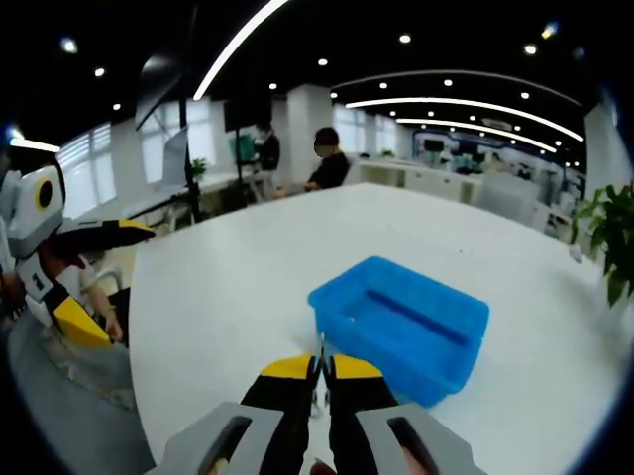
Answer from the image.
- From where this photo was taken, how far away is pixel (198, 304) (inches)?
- 11.0 in.
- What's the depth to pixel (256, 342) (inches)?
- It's 8.7 in away.
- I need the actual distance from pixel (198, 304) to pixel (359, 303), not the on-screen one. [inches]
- It comes to 9.5 in.
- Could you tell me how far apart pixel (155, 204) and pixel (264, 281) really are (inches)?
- Close to 21.6 in.
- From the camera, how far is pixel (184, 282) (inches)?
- Somewhere near 13.0 in.
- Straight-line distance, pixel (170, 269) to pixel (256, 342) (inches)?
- 11.7 in or so.
